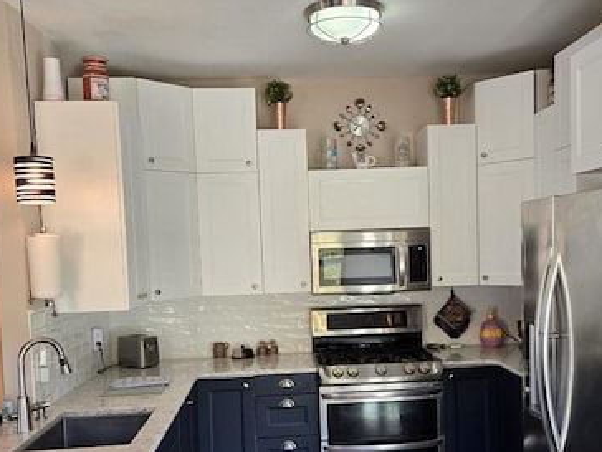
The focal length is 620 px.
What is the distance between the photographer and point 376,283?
390 cm

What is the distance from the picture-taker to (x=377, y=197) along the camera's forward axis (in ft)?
12.8

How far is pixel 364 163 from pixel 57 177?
1901mm

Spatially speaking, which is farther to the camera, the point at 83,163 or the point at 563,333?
the point at 83,163

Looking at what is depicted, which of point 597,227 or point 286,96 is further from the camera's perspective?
point 286,96

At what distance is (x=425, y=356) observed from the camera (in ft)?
12.4

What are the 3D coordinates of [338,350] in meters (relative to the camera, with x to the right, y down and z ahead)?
(0.25, 0.83, 4.06)

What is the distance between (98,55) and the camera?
3522 millimetres

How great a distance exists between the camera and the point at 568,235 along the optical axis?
2.18 m

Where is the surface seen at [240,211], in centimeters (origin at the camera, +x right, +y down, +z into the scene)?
(-37, -8, 386)

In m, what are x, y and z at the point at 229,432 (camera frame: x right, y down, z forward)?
(-0.42, 1.22, 3.56)

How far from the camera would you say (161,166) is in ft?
11.9

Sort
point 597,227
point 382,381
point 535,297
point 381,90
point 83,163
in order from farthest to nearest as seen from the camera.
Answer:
point 381,90, point 382,381, point 83,163, point 535,297, point 597,227

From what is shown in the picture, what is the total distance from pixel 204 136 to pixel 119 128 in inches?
34.5

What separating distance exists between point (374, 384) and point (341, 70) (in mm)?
1969

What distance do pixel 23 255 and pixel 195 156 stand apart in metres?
1.36

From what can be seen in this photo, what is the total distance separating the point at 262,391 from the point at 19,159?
1869mm

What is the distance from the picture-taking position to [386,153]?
13.9 ft

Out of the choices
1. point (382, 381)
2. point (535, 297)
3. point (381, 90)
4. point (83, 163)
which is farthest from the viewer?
point (381, 90)

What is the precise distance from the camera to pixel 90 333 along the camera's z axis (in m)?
3.63

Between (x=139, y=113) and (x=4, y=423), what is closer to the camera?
(x=4, y=423)

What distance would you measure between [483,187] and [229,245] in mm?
1618

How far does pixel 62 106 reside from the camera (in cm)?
293
